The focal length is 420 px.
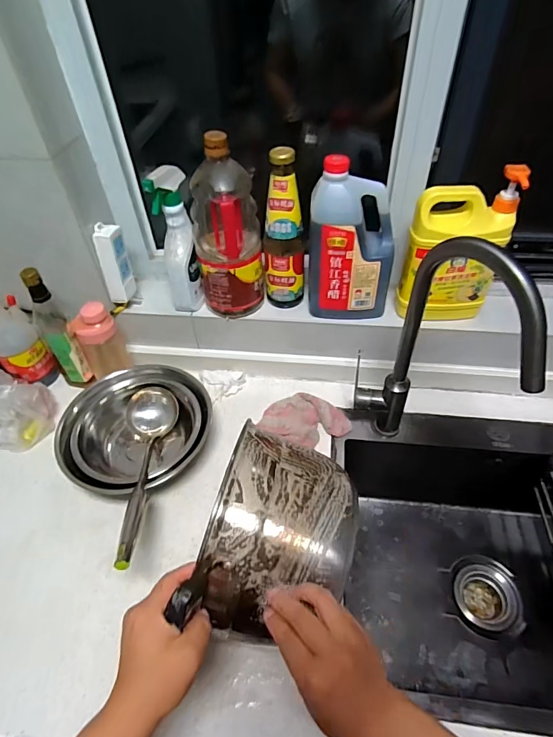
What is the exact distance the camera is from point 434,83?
1.875ft

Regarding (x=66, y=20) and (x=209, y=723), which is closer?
(x=209, y=723)

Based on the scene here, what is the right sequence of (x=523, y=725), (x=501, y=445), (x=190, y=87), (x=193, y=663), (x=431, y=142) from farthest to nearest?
(x=190, y=87), (x=501, y=445), (x=431, y=142), (x=523, y=725), (x=193, y=663)

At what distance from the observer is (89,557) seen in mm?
603

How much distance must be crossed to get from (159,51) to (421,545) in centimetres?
225.1

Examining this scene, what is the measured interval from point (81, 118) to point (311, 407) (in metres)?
0.59

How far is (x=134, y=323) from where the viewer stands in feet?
3.08

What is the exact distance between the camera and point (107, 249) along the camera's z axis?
697 mm

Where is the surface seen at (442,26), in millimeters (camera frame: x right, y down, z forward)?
(210, -434, 530)

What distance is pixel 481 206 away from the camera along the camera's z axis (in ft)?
2.02

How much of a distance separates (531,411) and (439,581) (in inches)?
14.25

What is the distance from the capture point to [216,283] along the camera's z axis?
716 millimetres

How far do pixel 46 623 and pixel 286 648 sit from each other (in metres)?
0.38

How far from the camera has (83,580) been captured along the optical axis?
582mm

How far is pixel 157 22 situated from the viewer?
1.85 m

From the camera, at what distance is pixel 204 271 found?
0.71 metres

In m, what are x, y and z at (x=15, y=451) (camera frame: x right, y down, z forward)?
(-0.461, 0.147, 0.739)

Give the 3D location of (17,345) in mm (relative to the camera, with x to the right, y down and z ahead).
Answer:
(-481, -43, 778)

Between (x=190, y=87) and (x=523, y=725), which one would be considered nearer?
(x=523, y=725)

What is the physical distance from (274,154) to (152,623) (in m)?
0.59

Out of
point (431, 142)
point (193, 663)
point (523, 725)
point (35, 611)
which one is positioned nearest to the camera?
point (193, 663)

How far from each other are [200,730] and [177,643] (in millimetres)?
252

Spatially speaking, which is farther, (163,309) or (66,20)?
(163,309)
